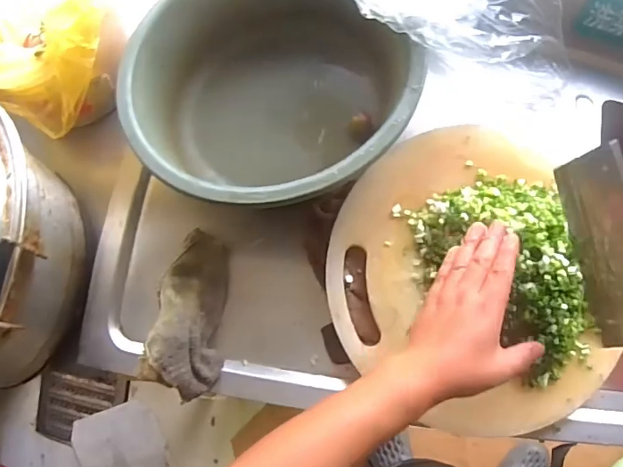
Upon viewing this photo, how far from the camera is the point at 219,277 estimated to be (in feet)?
2.085

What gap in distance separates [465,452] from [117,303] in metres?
0.958

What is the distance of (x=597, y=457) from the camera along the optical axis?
124.5 cm

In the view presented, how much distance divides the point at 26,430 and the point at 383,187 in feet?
4.553

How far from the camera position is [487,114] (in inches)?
27.07

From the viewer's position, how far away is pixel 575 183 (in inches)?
18.91

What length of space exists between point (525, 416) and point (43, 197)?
23.85 inches

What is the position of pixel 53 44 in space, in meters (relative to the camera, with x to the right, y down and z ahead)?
(-0.300, -0.213, 0.546)

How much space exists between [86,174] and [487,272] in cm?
59.9

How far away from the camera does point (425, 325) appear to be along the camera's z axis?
18.40 inches

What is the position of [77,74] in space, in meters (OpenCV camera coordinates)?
(-0.281, -0.187, 0.589)

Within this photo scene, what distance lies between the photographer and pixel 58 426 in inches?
54.32

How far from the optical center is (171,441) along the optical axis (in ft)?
4.420

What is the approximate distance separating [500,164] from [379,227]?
16.8cm

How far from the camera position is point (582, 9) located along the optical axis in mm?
627

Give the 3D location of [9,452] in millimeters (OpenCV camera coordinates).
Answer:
(-970, 603, 1413)

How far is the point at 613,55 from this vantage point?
2.188 feet
